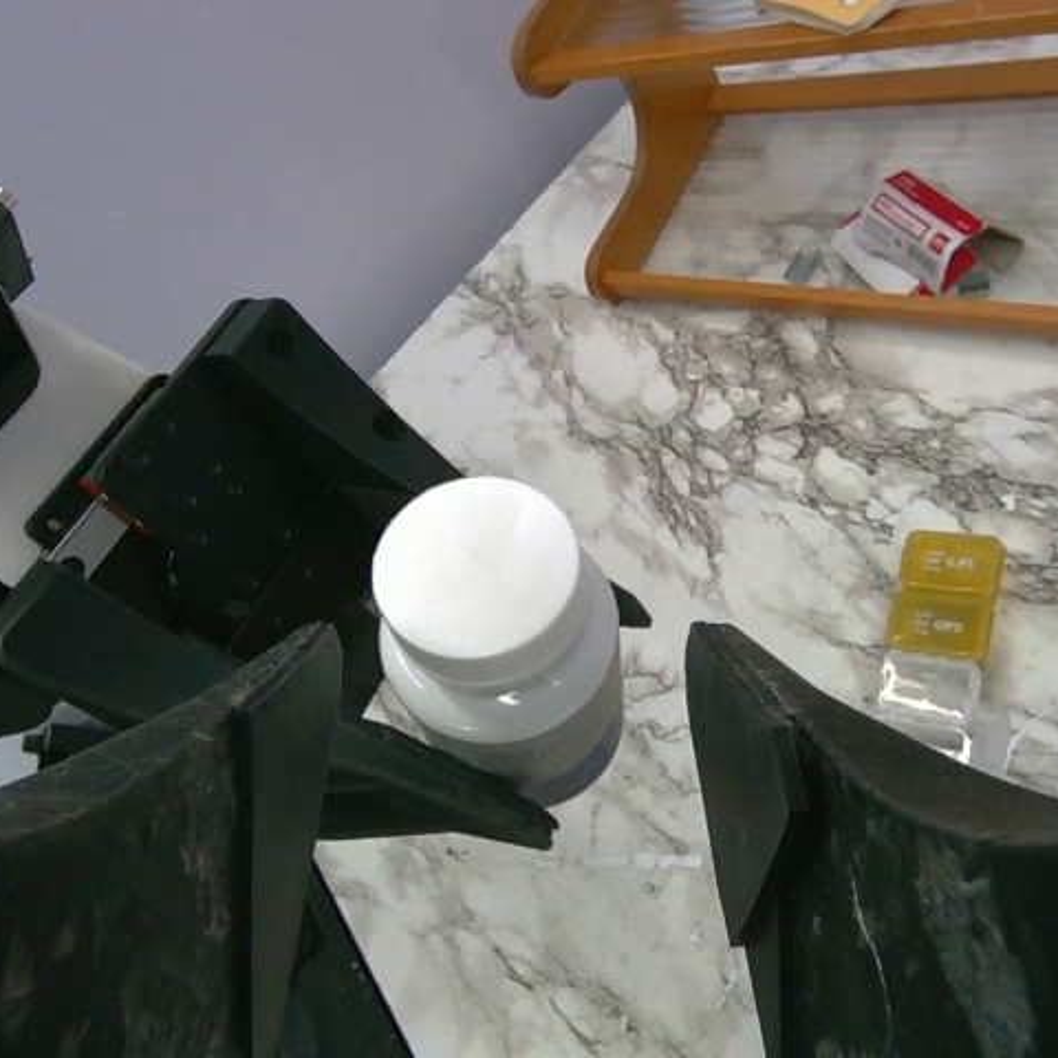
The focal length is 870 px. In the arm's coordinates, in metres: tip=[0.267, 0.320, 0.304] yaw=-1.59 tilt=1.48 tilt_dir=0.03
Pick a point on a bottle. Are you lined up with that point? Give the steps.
Bottle: pixel (497, 638)
Going straight down, the gripper lands at: (519, 644)
Offset right in the image ≈ -0.003 m
Offset up in the image ≈ 0.001 m
Image right, in the arm's axes = (cos(yaw), sin(yaw)) = (cos(-1.59), sin(-1.59)) = (-0.019, -1.000)
Image up, in the arm's axes = (-sin(yaw), cos(yaw)) = (1.000, -0.019)
Move = offset right × image right + offset up × image up = -0.003 × (-0.019, -1.000) + 0.001 × (1.000, -0.019) = (0.001, 0.003) m
New position = tip + move = (0.267, 0.320) + (0.001, 0.003) = (0.268, 0.323) m
Distance to move = √(0.001² + 0.003²) = 0.003 m
Lined up (within 0.02 m)? 0.003 < 0.02, so yes
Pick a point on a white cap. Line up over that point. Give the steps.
White cap: pixel (477, 563)
Going straight down, the gripper lands at: (519, 644)
Offset right in the image ≈ -0.006 m
Offset up in the image ≈ 0.015 m
Image right, in the arm's axes = (cos(yaw), sin(yaw)) = (cos(-1.59), sin(-1.59)) = (-0.019, -1.000)
Image up, in the arm's axes = (-sin(yaw), cos(yaw)) = (1.000, -0.019)
Move = offset right × image right + offset up × image up = -0.006 × (-0.019, -1.000) + 0.015 × (1.000, -0.019) = (0.015, 0.006) m
New position = tip + move = (0.267, 0.320) + (0.015, 0.006) = (0.282, 0.326) m
Distance to move = √(0.015² + 0.006²) = 0.016 m
Lined up already (within 0.02 m)? 0.016 < 0.02, so yes
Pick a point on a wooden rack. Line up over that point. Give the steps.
Wooden rack: pixel (668, 45)
Going straight down, the gripper lands at: (519, 644)
Offset right in the image ≈ 0.019 m
Offset up in the image ≈ 0.381 m
Image right, in the arm's axes = (cos(yaw), sin(yaw)) = (cos(-1.59), sin(-1.59)) = (-0.019, -1.000)
Image up, in the arm's axes = (-sin(yaw), cos(yaw)) = (1.000, -0.019)
Move = offset right × image right + offset up × image up = 0.019 × (-0.019, -1.000) + 0.381 × (1.000, -0.019) = (0.381, -0.026) m
New position = tip + move = (0.267, 0.320) + (0.381, -0.026) = (0.648, 0.294) m
Distance to move = √(0.381² + (-0.026)²) = 0.382 m
Lined up already (within 0.02 m)? 0.382 ≥ 0.02, so no
